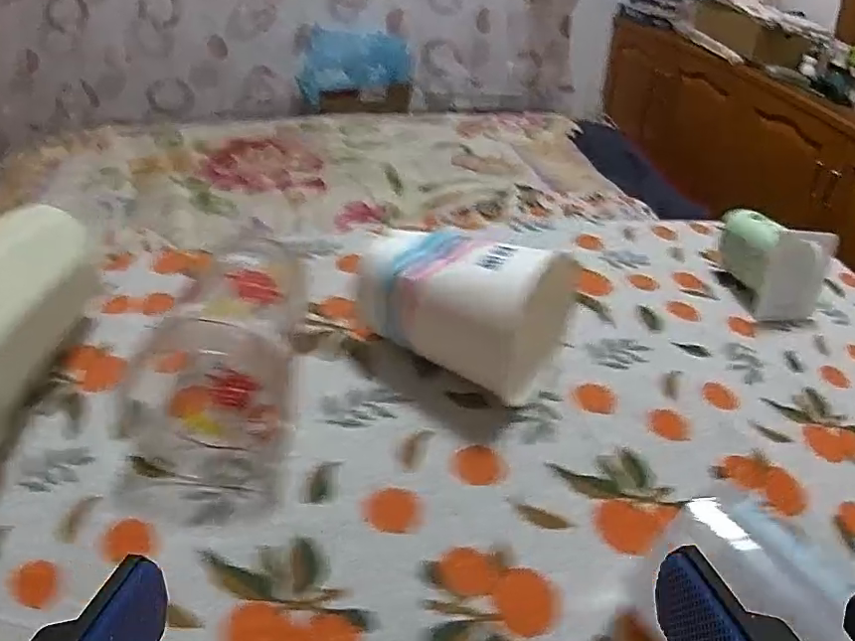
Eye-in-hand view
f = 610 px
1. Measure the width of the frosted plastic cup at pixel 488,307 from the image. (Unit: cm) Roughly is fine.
6 cm
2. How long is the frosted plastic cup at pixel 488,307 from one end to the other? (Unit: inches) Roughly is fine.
4 in
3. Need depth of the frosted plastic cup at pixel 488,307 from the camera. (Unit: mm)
238 mm
